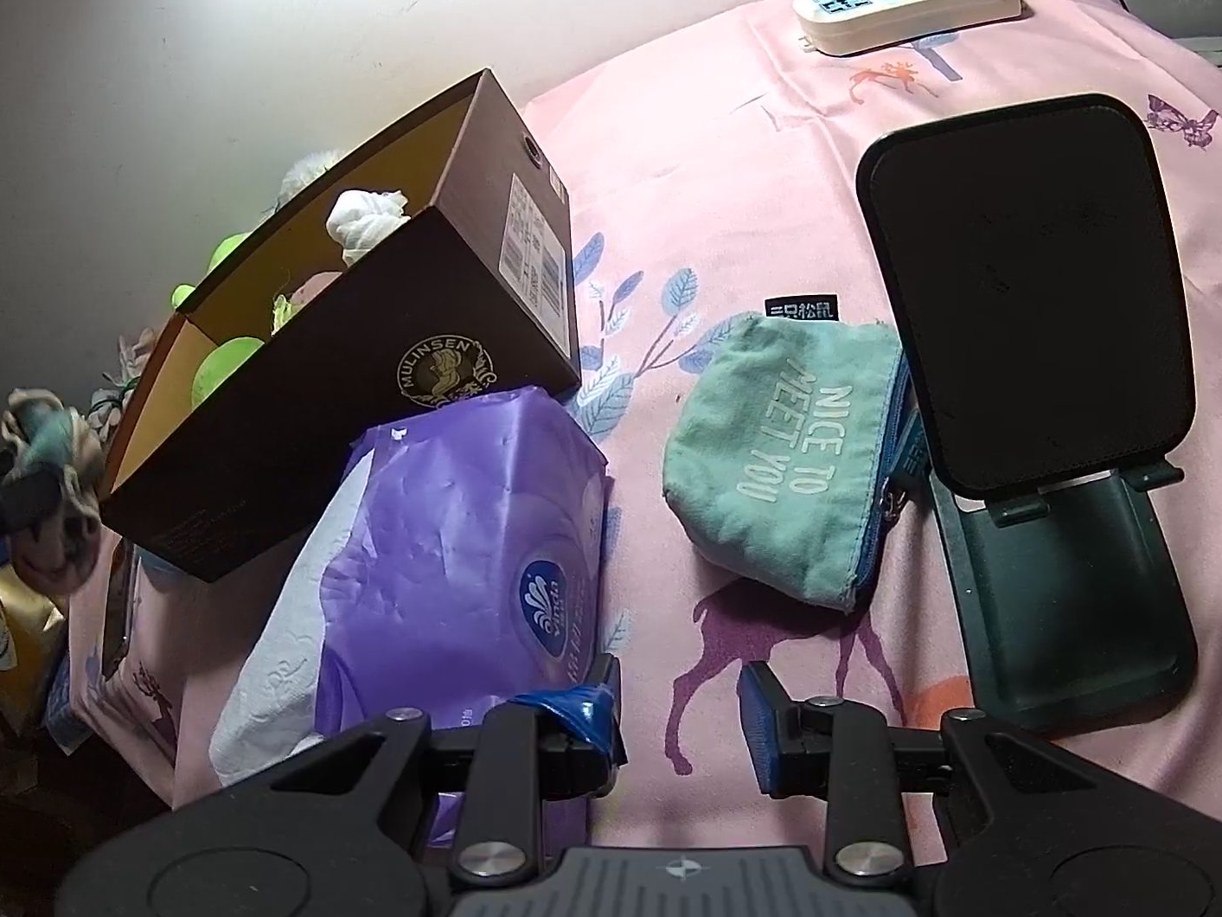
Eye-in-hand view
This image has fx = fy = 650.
Q1. To make space for a caption beside the purple tissue pack at pixel (463, 585), away from the teal fabric pouch at pixel (780, 452), should the image be padded on the left or right edge?
A1. left

Q2. Which should a helper touch first if told to work through the objects from right to left in this photo, the teal fabric pouch at pixel (780, 452) or the purple tissue pack at pixel (463, 585)?
A2. the teal fabric pouch

